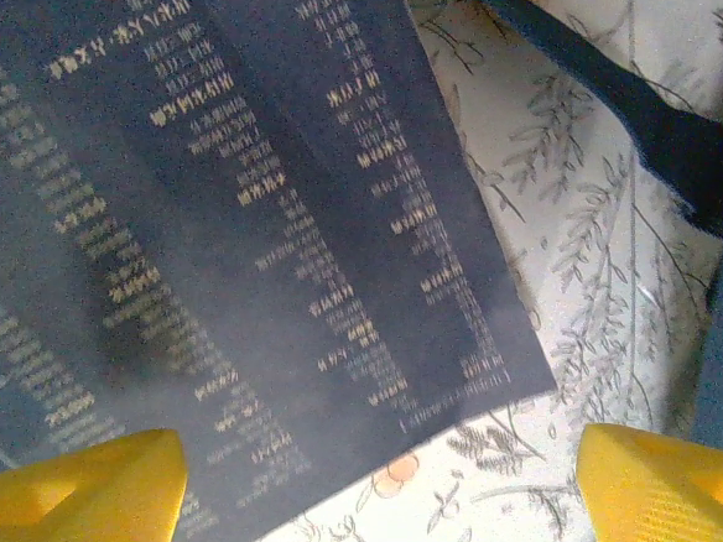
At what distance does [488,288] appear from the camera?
11.8 cm

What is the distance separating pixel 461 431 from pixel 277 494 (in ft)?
0.195

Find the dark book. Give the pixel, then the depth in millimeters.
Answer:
[243,245], 102 millimeters

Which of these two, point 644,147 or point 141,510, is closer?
point 141,510

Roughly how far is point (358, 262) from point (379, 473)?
77 mm

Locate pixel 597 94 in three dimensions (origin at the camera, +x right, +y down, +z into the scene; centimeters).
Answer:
(6.1, -4.6, 12.3)

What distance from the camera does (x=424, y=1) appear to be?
10.5cm

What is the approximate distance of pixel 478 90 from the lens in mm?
116

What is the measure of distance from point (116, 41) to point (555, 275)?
0.400 ft

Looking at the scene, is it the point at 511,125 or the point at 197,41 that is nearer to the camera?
the point at 197,41

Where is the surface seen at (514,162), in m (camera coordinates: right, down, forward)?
(0.040, -0.028, 0.125)

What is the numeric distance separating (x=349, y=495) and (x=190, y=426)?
0.199 ft

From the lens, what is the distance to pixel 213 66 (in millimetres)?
88

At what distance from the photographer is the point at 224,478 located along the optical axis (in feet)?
0.401

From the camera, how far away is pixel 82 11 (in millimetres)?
81

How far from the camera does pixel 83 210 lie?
9.2 cm

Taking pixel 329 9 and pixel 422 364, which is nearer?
pixel 329 9

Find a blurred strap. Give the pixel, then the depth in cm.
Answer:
(591, 74), 12.0 cm

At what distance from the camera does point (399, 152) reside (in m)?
0.101
